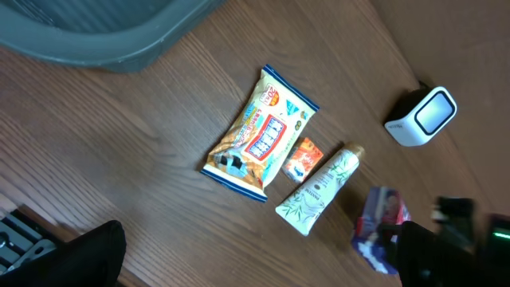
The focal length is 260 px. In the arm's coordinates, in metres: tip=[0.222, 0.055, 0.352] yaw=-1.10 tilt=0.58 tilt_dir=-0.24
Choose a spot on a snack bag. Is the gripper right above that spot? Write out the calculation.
Snack bag: at (247, 156)
Spot straight below the gripper: (168, 158)
Offset right in the picture ≈ 0.132 m
Offset up in the picture ≈ 0.003 m
Picture right, in the arm's axes = (cos(yaw), sin(yaw)) = (cos(-1.10), sin(-1.10)) = (0.454, -0.891)
Picture up, in the arm's axes = (-sin(yaw), cos(yaw)) = (0.891, 0.454)
Move = offset right · picture right + offset up · picture up = 0.132 · (0.454, -0.891) + 0.003 · (0.891, 0.454) = (0.063, -0.116) m
New position = tip + move = (0.222, 0.055) + (0.063, -0.116) = (0.285, -0.061) m
Length of the move = √(0.063² + (-0.116)²) = 0.132 m
Lined up (within 0.02 m)? 0.132 ≥ 0.02, so no
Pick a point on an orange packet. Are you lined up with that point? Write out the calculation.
Orange packet: at (305, 156)
Spot straight below the gripper: (168, 158)
Offset right in the picture ≈ 0.247 m
Offset up in the picture ≈ 0.001 m
Picture right, in the arm's axes = (cos(yaw), sin(yaw)) = (cos(-1.10), sin(-1.10)) = (0.454, -0.891)
Picture up, in the arm's axes = (-sin(yaw), cos(yaw)) = (0.891, 0.454)
Move = offset right · picture right + offset up · picture up = 0.247 · (0.454, -0.891) + 0.001 · (0.891, 0.454) = (0.113, -0.220) m
New position = tip + move = (0.222, 0.055) + (0.113, -0.220) = (0.335, -0.165) m
Length of the move = √(0.113² + (-0.220)²) = 0.247 m
Lined up (within 0.02 m)? 0.247 ≥ 0.02, so no
